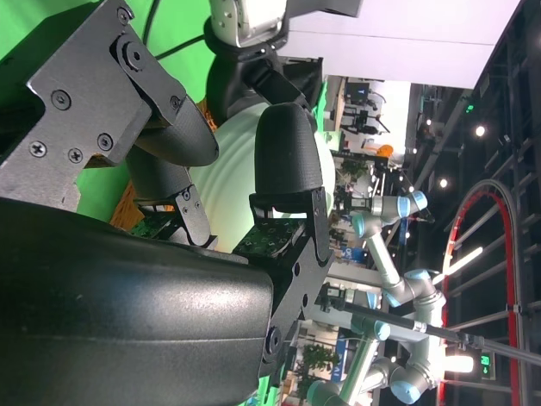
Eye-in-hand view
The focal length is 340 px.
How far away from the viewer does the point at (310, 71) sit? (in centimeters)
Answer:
148.8
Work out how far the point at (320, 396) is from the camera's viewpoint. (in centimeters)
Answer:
134.3
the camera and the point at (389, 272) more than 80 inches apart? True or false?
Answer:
false
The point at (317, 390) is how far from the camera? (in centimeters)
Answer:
136.9
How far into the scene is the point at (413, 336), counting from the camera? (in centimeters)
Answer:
163.4
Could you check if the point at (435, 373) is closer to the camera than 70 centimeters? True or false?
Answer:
false
